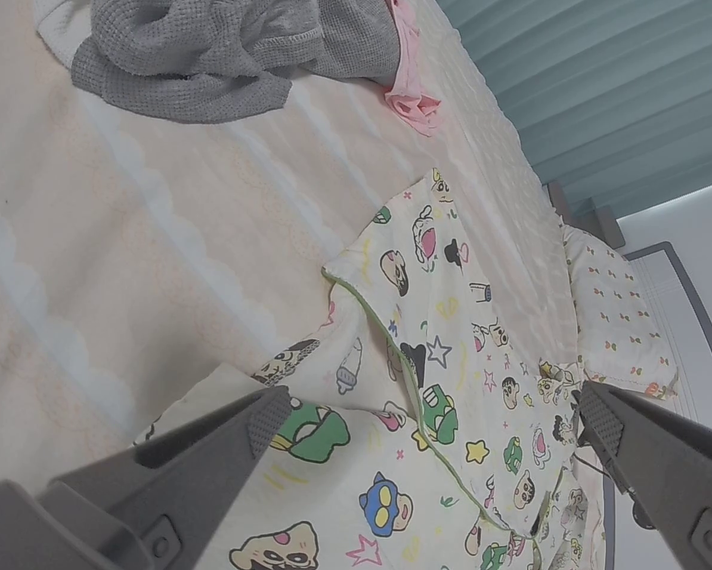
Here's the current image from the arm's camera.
how far away is the surface at (501, 431) from the camera in this shot
Measure in centimeters. around 31.7 cm
Does the gap between the lens and the surface at (476, 467) exceed 10 cm? yep
290 cm — is the surface at (611, 188) closer than that to the camera? yep
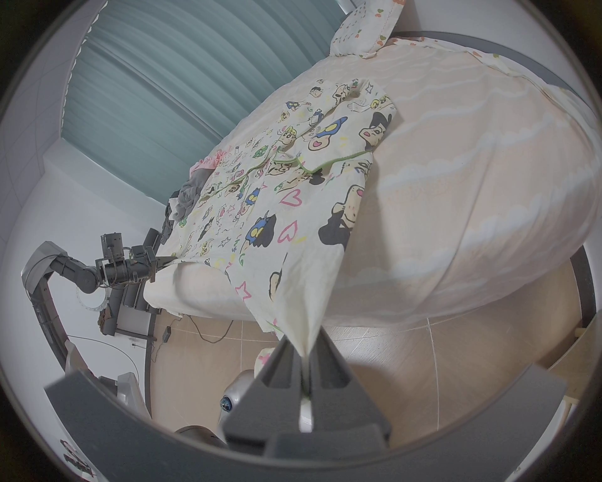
how far away is the surface at (288, 95) from the camera in this shot
Measure in centimeters. around 59.6 cm
Does the gap between the lens and the surface at (384, 176) exceed 6 cm? yep
30 cm — is the surface at (412, 253) closer than that to the camera? yep
